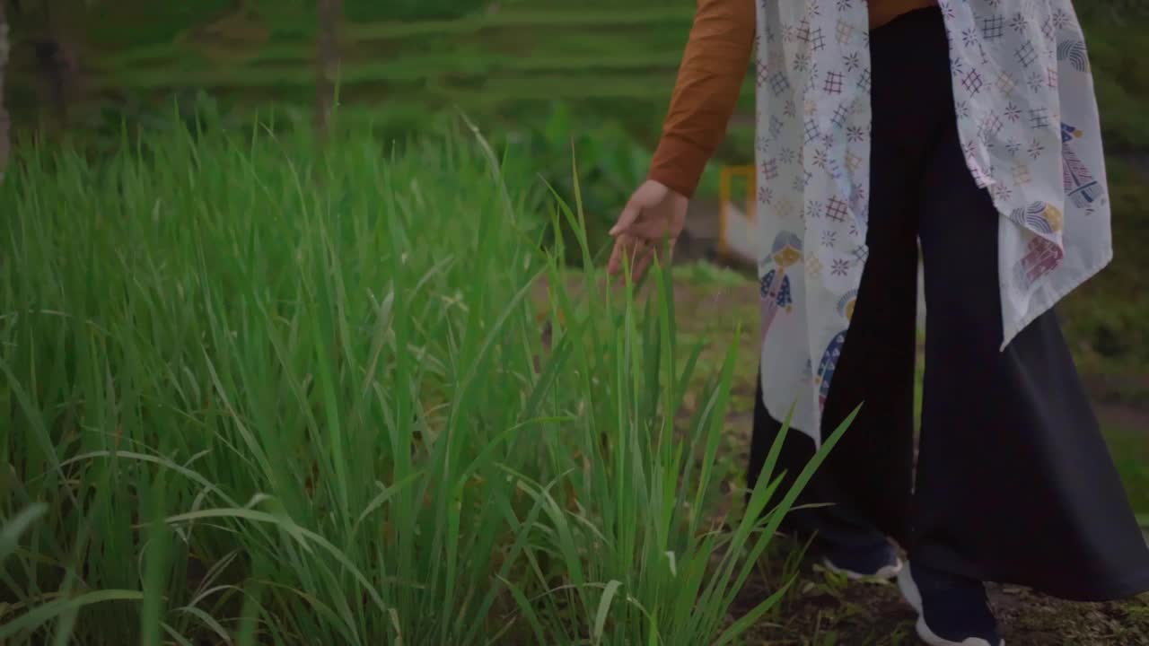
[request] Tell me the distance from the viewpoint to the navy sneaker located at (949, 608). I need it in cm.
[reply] 231.9 centimeters
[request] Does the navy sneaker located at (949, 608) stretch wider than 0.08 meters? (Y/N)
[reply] Y
